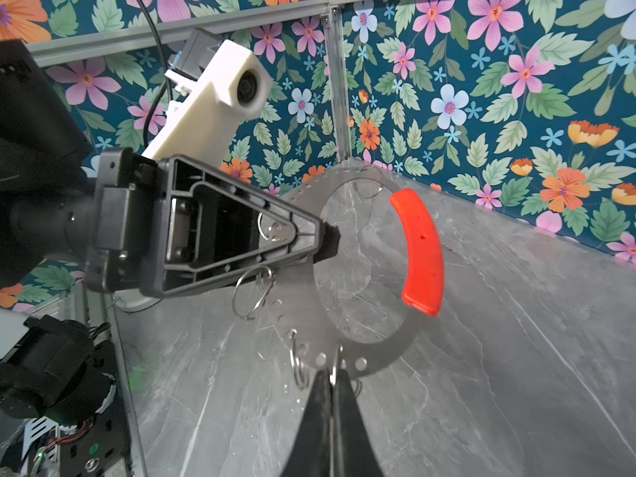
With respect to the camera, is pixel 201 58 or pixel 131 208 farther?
pixel 201 58

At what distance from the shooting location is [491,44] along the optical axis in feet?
1.524

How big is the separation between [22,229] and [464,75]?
26.31 inches

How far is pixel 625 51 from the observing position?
1.135ft

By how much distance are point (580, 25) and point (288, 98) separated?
604mm

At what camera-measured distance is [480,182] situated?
594 mm

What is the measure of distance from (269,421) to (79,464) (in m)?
0.232

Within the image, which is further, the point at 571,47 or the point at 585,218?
the point at 585,218

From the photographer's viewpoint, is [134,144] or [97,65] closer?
[97,65]

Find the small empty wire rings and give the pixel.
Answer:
[251,295]

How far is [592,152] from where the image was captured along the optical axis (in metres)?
0.421

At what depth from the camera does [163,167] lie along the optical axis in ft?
0.447

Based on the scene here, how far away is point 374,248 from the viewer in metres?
0.550

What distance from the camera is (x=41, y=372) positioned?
0.314 metres

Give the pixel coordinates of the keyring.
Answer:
(297, 367)

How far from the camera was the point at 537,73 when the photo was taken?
1.421 ft

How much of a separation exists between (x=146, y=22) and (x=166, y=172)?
569 mm

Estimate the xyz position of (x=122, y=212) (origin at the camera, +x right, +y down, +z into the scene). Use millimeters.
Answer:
(-90, -12, 127)

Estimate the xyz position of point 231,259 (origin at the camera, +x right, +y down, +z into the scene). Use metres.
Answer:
(-0.041, 0.009, 0.133)
